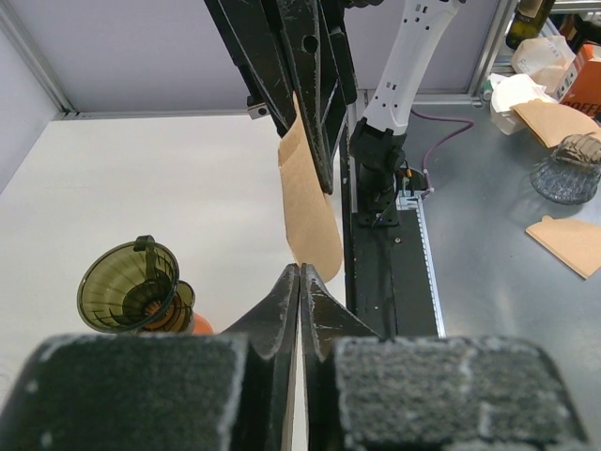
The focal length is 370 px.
depth of the spot at pixel x=293, y=188
Roughly 152 mm.

How far does the camera sit from the spot at pixel x=264, y=324?
Roughly 87 mm.

The spot at pixel x=293, y=188 and the spot at pixel x=264, y=324: distance?
Roughly 76 mm.

Please identify which of the spot at pixel x=205, y=285 and the spot at pixel x=244, y=33 is nearest the camera.
The spot at pixel x=244, y=33.

Need to know if the spot at pixel x=460, y=62 is further from the camera than the spot at pixel x=502, y=219.
Yes.

Looking at this photo, what's the depth of the spot at pixel x=14, y=272?
Roughly 638 mm.

